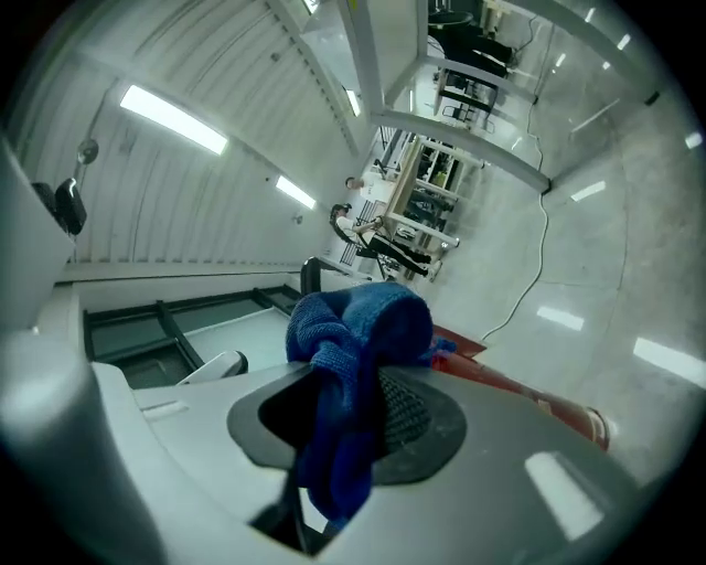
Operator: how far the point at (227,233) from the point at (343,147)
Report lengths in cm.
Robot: 340.7
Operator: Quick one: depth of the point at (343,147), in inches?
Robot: 140.3
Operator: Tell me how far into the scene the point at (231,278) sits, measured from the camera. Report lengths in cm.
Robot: 232.9
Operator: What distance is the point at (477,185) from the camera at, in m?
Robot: 1.307
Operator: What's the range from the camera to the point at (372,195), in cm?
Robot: 245.1
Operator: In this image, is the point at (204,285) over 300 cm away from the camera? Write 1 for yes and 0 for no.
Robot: 0
